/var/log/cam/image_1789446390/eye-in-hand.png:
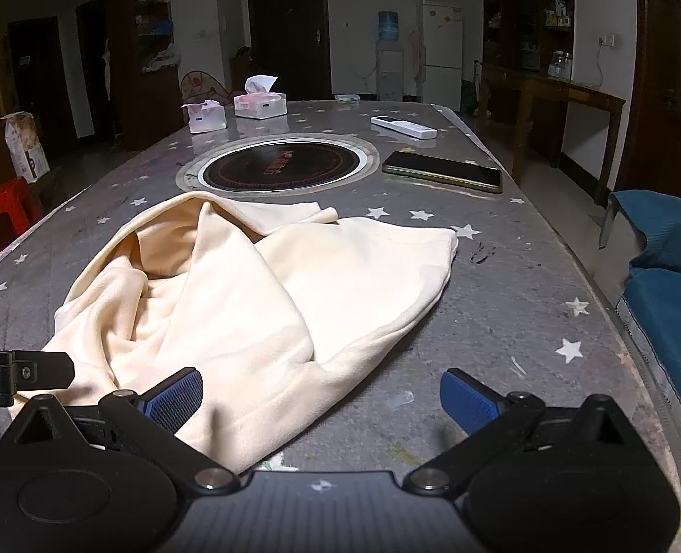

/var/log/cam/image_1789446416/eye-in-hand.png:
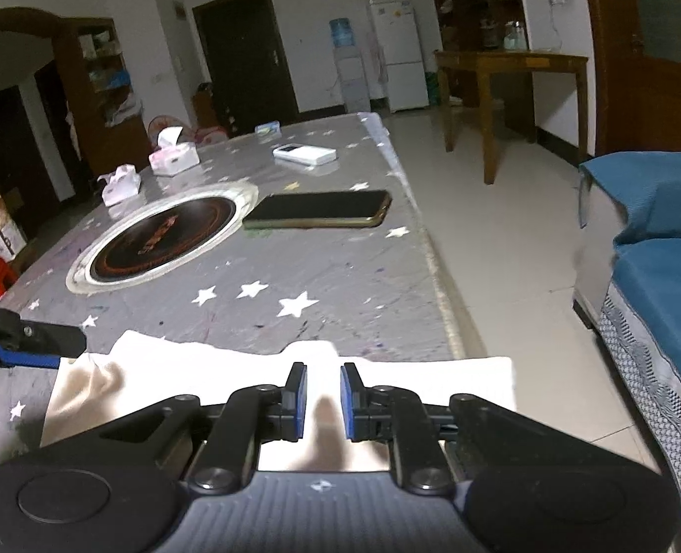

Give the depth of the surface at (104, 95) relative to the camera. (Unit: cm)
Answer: 295 cm
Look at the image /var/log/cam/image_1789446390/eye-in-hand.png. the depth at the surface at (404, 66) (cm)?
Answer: 412 cm
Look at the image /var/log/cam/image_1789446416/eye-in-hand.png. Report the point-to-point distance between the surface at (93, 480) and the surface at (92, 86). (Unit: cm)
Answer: 410 cm
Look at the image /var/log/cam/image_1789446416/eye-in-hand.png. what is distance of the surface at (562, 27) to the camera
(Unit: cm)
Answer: 161 cm
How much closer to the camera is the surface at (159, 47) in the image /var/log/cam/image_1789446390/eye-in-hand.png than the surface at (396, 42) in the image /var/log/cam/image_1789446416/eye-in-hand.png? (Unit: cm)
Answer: 50 cm
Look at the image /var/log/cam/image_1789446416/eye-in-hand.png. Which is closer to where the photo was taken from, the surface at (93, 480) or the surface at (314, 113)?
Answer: The surface at (93, 480)
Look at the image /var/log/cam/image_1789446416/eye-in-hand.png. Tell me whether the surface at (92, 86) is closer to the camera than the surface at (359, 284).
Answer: No
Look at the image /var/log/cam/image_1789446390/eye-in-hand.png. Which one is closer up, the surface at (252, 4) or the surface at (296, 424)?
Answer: The surface at (296, 424)
